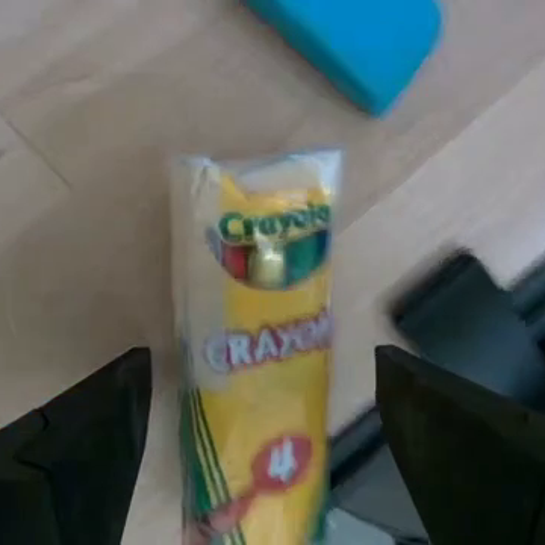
Prompt: A horizontal line sweeps up the photo from the bottom edge. Which of the blue block at 364,38 or the yellow Crayola packet at 252,206 does it touch first?
Response: the yellow Crayola packet

Prompt: Cropping steadily from the right border, which object starts losing pixels first: the yellow Crayola packet at 252,206 or the blue block at 364,38?
Response: the blue block

Prompt: If the blue block at 364,38 and the yellow Crayola packet at 252,206 were accidentally swapped, on which side of the blue block at 364,38 would the yellow Crayola packet at 252,206 then be, left or right?
Response: right

